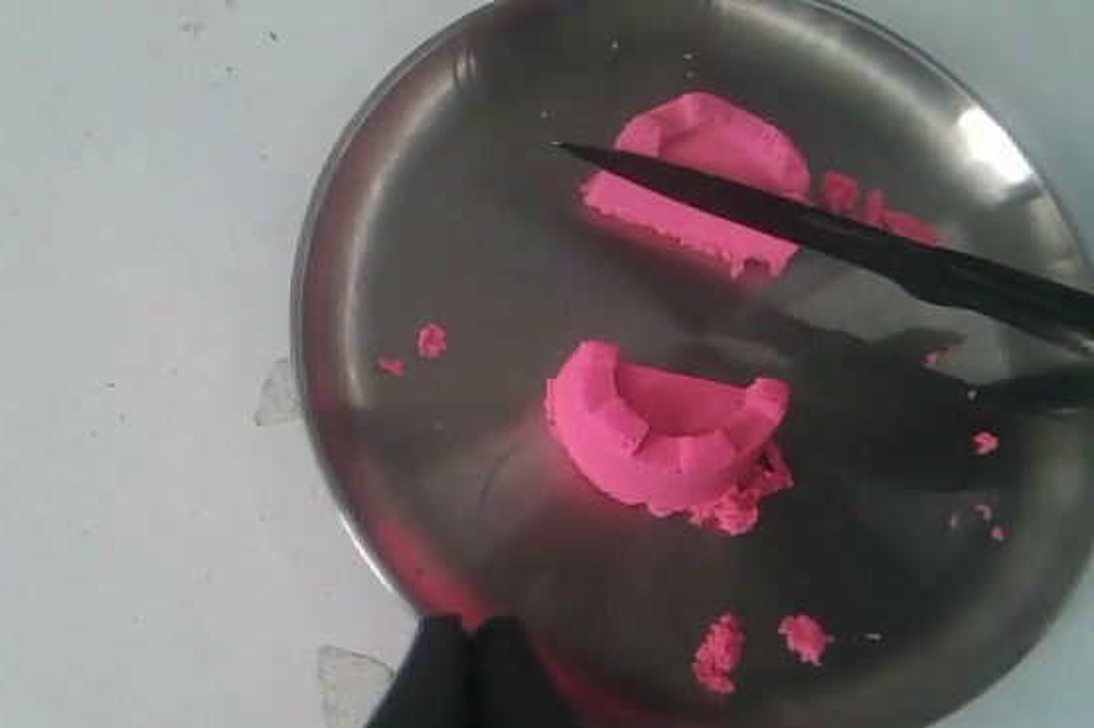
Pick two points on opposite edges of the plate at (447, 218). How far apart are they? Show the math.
True size ~ 22.6 cm
Opposite edges: (299, 381), (988, 381)
Size in pixels = 988 - 299 = 689 px
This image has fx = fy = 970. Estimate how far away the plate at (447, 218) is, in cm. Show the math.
Distance from the camera = focal length * true size / size in pixels = 970 * 22.6 / 689 = 31.8 cm
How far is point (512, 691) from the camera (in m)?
0.095
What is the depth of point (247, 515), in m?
0.288
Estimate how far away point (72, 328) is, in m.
0.299
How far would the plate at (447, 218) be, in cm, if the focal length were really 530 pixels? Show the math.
Distance from the camera = focal length * true size / size in pixels = 530 * 22.6 / 689 = 17.4 cm
